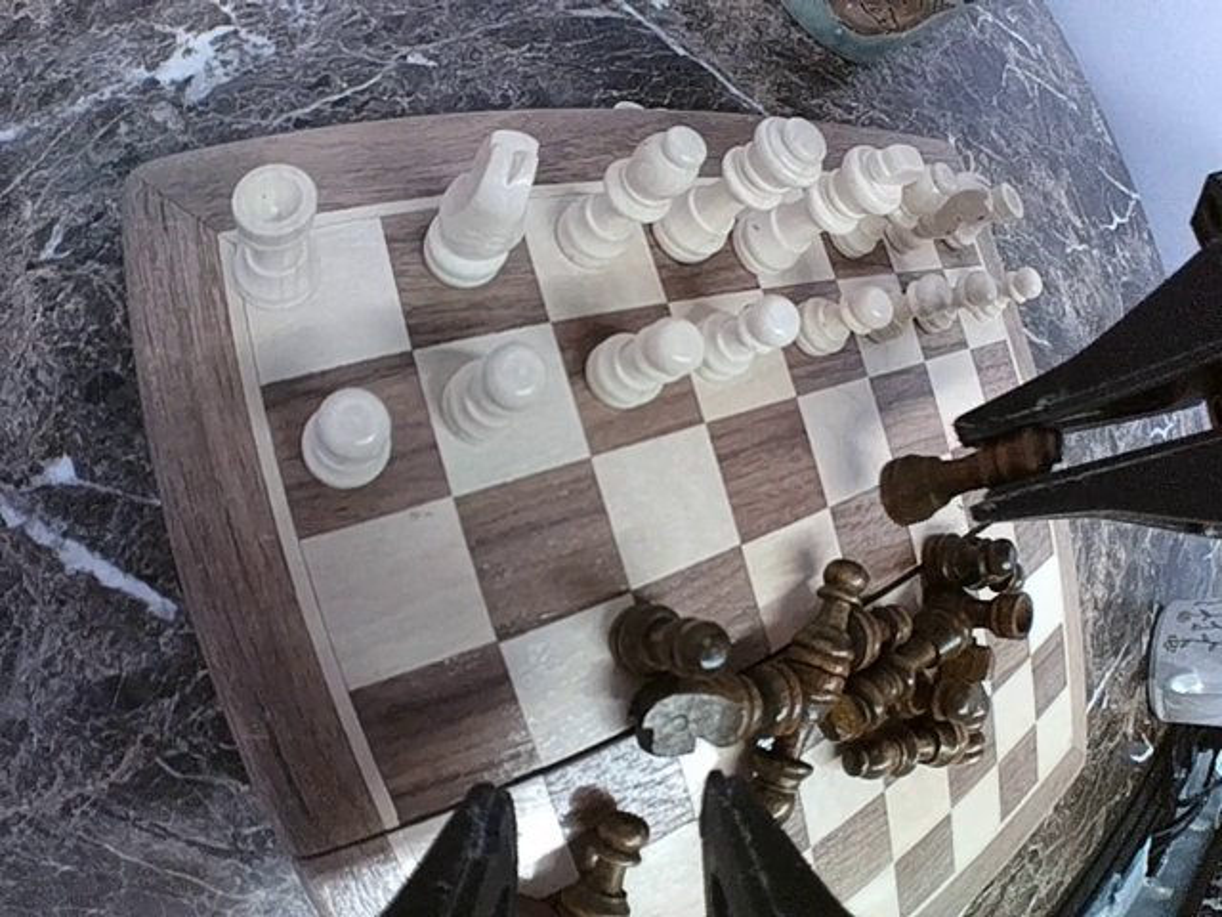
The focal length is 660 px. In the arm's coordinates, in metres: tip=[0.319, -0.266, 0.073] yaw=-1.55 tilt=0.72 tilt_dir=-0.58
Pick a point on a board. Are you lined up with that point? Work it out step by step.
Board: pixel (401, 629)
Spot straight below the gripper: (533, 754)
Error right in the image ≈ -0.025 m
Error up in the image ≈ 0.027 m
Image right, in the arm's axes = (cos(yaw), sin(yaw)) = (cos(-1.55), sin(-1.55)) = (0.021, -1.000)
Image up, in the arm's axes = (-sin(yaw), cos(yaw)) = (1.000, 0.021)
Move = error right × image right + error up × image up = -0.025 × (0.021, -1.000) + 0.027 × (1.000, 0.021) = (0.026, 0.026) m
New position = tip + move = (0.319, -0.266) + (0.026, 0.026) = (0.345, -0.240) m
Distance to move = √(0.026² + 0.026²) = 0.037 m
Lined up (within 0.02 m)? 0.037 ≥ 0.02, so no
